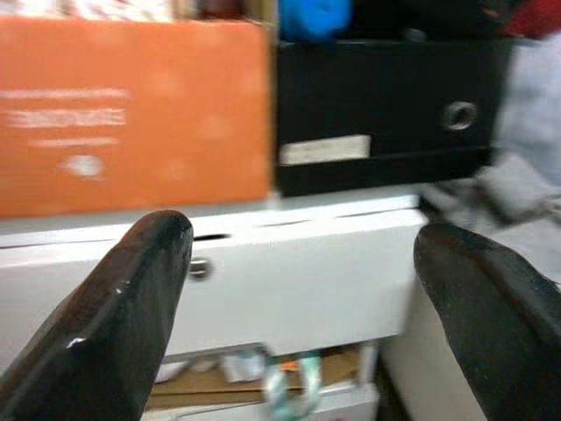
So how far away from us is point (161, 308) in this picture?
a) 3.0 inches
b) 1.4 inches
a) 3.0 inches
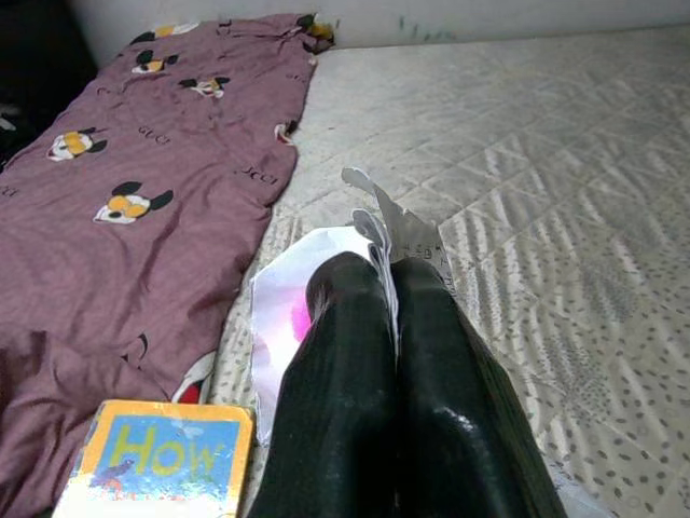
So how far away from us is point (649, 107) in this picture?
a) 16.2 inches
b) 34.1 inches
b) 34.1 inches
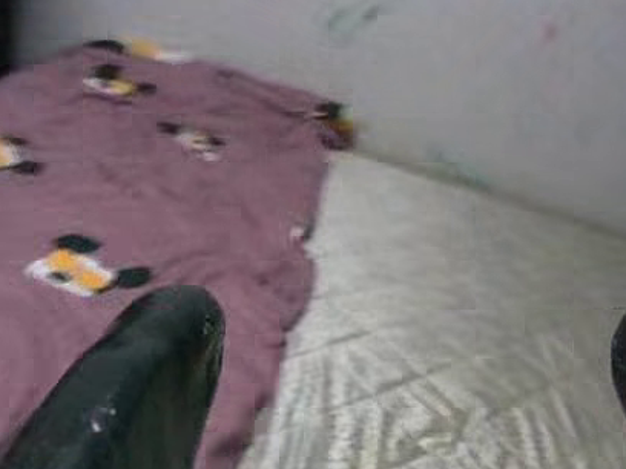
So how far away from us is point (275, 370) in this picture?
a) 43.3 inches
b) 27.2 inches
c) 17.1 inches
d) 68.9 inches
b) 27.2 inches
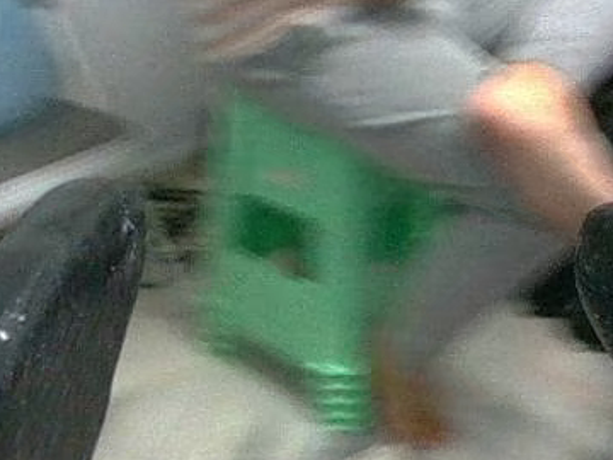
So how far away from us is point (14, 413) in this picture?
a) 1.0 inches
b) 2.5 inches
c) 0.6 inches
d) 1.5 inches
b) 2.5 inches
